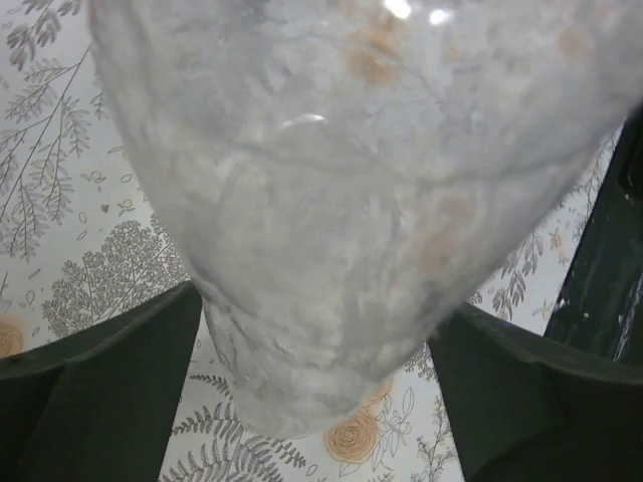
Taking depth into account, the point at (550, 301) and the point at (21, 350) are 0.390 meters apart.
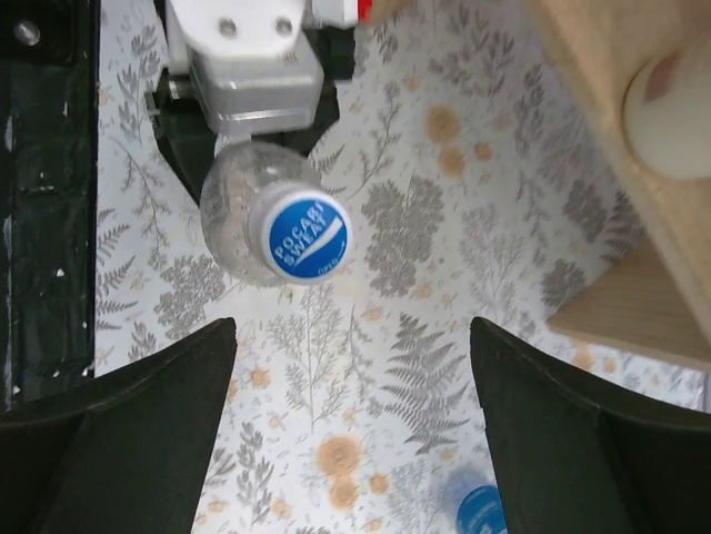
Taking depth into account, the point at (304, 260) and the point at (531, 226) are 0.419 meters apart.
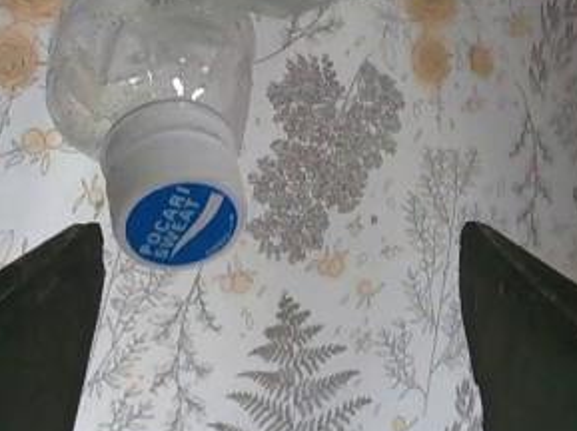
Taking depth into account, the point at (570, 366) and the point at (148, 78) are 0.121 meters apart.
